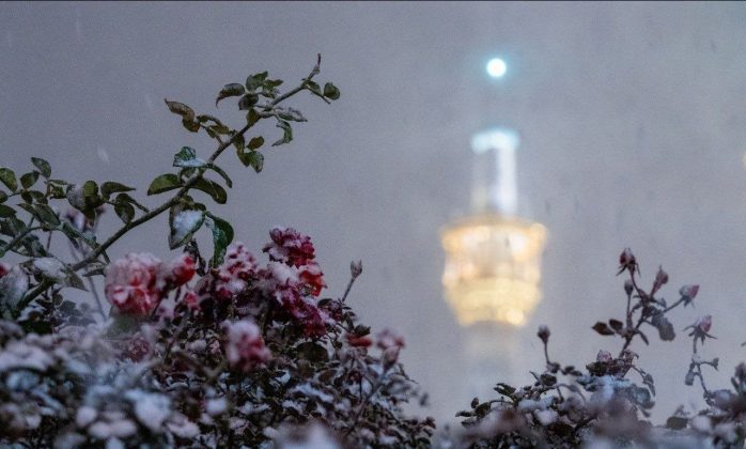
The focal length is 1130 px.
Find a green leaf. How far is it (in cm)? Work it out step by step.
Location: (219, 237)
Edge pixels: (218, 217), (219, 264)
Size in pixels = √((219 - 218)² + (264 - 217)²) = 47 px
Real size ≈ 5.1 cm
Distance = focal length · real size / size in pixels = 1130 · 5.1 / 47 = 122.6 cm
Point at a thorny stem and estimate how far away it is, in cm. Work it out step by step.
Location: (174, 199)
Edge pixels: (17, 311), (319, 71)
Size in pixels = √((319 - 17)² + (311 - 71)²) = 386 px
Real size ≈ 40.1 cm
Distance = focal length · real size / size in pixels = 1130 · 40.1 / 386 = 117.4 cm
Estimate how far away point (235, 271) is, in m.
1.122
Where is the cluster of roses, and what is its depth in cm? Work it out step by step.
Location: (229, 290)
Edge pixels: (107, 288), (393, 356)
Size in pixels = √((393 - 107)² + (356 - 288)²) = 294 px
Real size ≈ 29.0 cm
Distance = focal length · real size / size in pixels = 1130 · 29.0 / 294 = 111.5 cm
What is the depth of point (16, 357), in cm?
90.2
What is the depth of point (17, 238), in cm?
118.6
